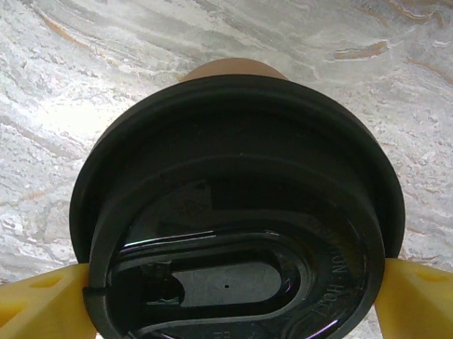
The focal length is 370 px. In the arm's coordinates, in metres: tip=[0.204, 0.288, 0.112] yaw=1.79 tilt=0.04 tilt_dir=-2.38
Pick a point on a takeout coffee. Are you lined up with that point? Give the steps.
Takeout coffee: pixel (238, 216)
Where the gripper would land: (238, 279)
Offset right in the image ≈ 0.000 m
Offset up in the image ≈ 0.025 m
Image right, in the arm's axes = (cos(yaw), sin(yaw)) = (cos(1.79), sin(1.79)) = (-0.217, 0.976)
Image up, in the arm's axes = (-sin(yaw), cos(yaw)) = (-0.976, -0.217)
Move = offset right * image right + offset up * image up = 0.000 * (-0.217, 0.976) + 0.025 * (-0.976, -0.217) = (-0.024, -0.005) m
Goal = tip + move = (0.204, 0.288) + (-0.024, -0.005) = (0.180, 0.283) m
Distance to move = sqrt((-0.024)^2 + (-0.005)^2) = 0.025 m
Lined up (within 0.02 m)? 0.025 >= 0.02, so no
